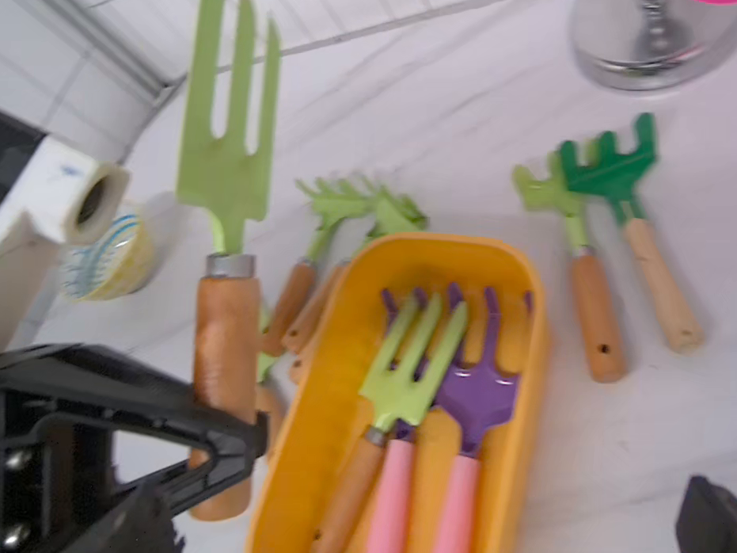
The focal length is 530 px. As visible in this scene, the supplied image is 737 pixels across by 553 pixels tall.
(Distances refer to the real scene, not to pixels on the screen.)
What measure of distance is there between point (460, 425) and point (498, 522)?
0.08 metres

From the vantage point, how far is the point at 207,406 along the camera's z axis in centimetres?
20.5

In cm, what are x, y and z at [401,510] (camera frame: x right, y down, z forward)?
(2.4, 13.8, 35.9)

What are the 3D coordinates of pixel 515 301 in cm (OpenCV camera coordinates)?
(10.8, 1.6, 38.1)

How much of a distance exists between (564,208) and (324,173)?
275 millimetres

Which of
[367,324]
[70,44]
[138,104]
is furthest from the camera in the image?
[138,104]

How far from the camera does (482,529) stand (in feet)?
1.12

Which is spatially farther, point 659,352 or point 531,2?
point 531,2

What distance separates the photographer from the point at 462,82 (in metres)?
0.52

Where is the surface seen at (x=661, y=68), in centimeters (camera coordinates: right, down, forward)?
(23.9, -15.8, 39.3)

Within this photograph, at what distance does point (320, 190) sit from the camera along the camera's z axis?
0.56 metres

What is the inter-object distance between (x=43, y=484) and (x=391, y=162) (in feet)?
1.31

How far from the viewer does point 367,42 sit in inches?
24.81

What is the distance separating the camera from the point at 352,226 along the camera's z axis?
52.2 cm

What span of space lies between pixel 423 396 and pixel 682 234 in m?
0.21

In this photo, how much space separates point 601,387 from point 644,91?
9.16 inches

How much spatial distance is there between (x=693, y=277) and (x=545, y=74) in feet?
0.76

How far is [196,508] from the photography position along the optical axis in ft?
0.69

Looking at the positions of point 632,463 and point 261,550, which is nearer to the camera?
point 632,463

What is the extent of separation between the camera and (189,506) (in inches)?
8.12

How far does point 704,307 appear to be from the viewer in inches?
12.56

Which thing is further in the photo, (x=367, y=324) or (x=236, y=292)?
(x=367, y=324)

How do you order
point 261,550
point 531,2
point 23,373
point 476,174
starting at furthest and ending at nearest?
point 531,2 → point 476,174 → point 261,550 → point 23,373
